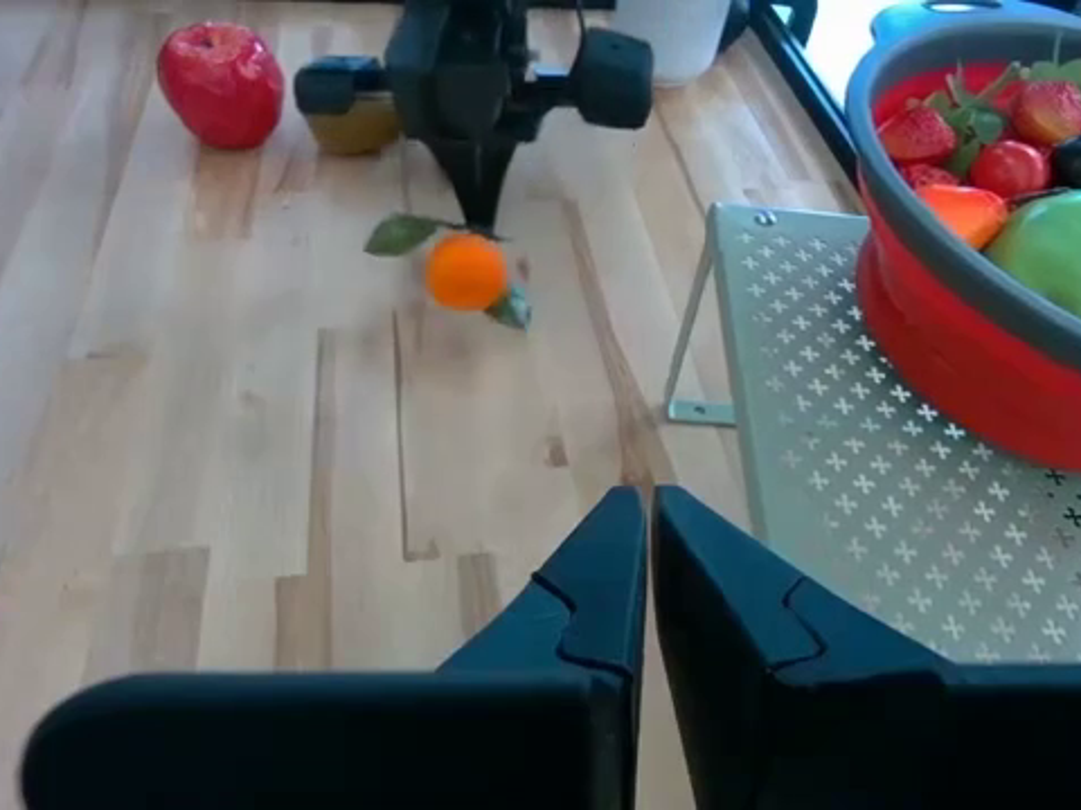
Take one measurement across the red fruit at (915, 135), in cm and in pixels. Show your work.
Real size: about 2.0 cm
Edge pixels: (901, 114), (933, 160)
Apparent size = sqrt((933 - 901)^2 + (160 - 114)^2) = 56 px
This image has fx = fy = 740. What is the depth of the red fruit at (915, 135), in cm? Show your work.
Distance from the camera = focal length * real size / apparent size = 740 * 2.0 / 56 = 26.4 cm
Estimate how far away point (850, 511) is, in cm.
23.1
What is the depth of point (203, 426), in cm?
37.8
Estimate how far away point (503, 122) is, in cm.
38.7
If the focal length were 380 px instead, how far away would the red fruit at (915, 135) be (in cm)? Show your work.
Distance from the camera = focal length * real size / apparent size = 380 * 2.0 / 56 = 13.6 cm
